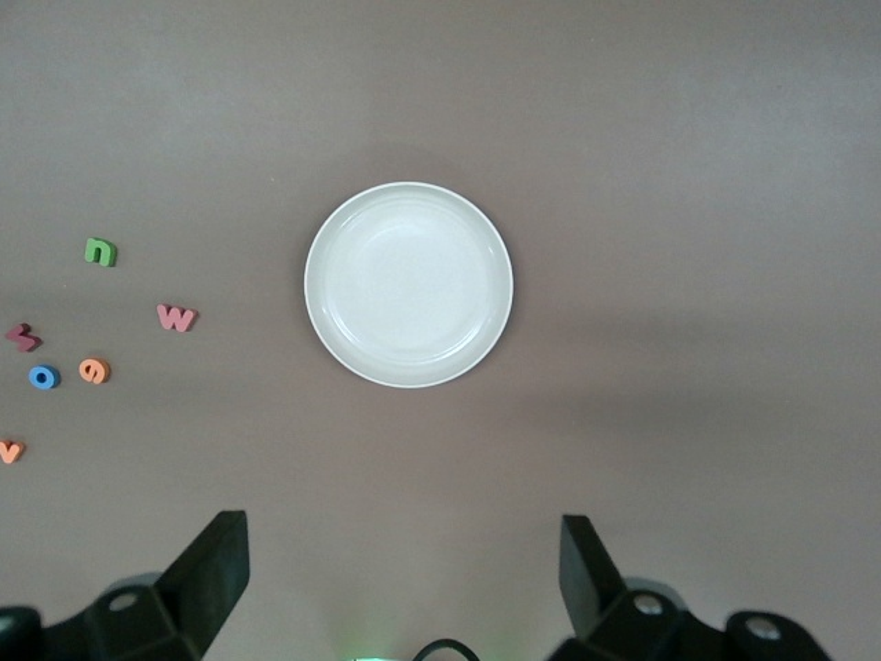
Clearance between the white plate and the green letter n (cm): 18.9
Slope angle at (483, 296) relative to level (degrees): 22
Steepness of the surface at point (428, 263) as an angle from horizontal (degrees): 1
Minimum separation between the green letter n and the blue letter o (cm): 12.0
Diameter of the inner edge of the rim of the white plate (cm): 18.7
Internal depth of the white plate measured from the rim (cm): 1.8
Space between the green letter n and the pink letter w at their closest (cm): 5.8
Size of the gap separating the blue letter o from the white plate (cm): 27.8
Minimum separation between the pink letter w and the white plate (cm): 11.8
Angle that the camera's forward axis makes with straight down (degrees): 14
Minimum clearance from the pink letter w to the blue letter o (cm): 12.5
